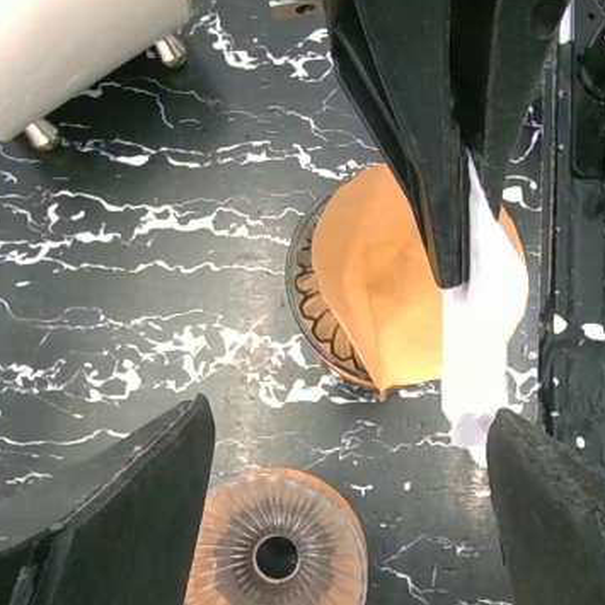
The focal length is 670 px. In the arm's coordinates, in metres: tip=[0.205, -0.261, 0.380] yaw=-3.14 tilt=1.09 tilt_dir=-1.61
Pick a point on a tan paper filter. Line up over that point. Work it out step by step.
Tan paper filter: at (372, 266)
Where the gripper would land: (322, 467)
Offset right in the image: about 0.023 m
Offset up in the image: about 0.103 m
Image right, in the arm's axes = (cos(yaw), sin(yaw)) = (cos(-3.14), sin(-3.14)) = (-1.000, -0.002)
Image up, in the arm's axes = (-sin(yaw), cos(yaw)) = (0.002, -1.000)
Move = offset right * image right + offset up * image up = 0.023 * (-1.000, -0.002) + 0.103 * (0.002, -1.000) = (-0.023, -0.103) m
Target = tip + move = (0.205, -0.261) + (-0.023, -0.103) = (0.182, -0.364) m
Length of the move = sqrt((-0.023)^2 + (-0.103)^2) = 0.106 m
Lined up to begin with (within 0.02 m)? 0.106 >= 0.02, so no
